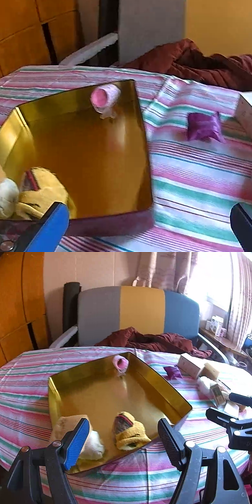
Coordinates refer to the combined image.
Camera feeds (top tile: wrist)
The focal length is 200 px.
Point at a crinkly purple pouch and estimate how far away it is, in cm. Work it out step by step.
Location: (204, 126)
Edge pixels: (187, 127), (221, 127)
Size in pixels = 221 - 187 = 34 px
Physical size ≈ 5.3 cm
Distance = focal length × physical size / size in pixels = 200 × 5.3 / 34 = 31.2 cm
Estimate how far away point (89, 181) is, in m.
0.274
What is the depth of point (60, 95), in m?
0.374
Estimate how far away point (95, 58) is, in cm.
101.7
